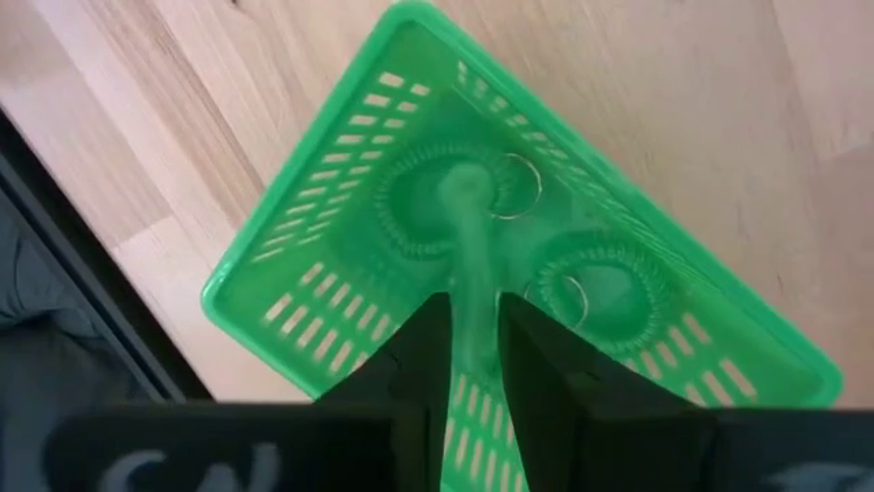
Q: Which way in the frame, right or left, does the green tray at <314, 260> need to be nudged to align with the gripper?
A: Right.
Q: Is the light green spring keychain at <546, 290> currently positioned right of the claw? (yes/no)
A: Yes.
